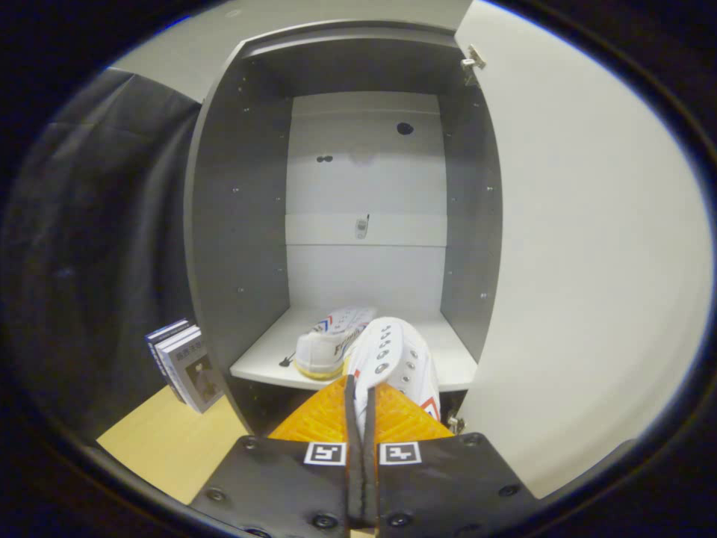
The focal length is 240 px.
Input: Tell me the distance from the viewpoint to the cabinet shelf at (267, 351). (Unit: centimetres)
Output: Maybe 33.5 cm.
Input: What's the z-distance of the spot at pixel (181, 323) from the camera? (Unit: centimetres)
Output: Close to 53.5 cm.
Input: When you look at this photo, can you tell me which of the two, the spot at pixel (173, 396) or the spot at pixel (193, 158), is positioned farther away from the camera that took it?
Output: It would be the spot at pixel (173, 396).
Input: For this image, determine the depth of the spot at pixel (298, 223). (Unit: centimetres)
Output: About 51.4 cm.
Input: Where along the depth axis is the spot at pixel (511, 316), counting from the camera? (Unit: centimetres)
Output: 21.1 cm, roughly.
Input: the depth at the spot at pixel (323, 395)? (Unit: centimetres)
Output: 11.4 cm or so.
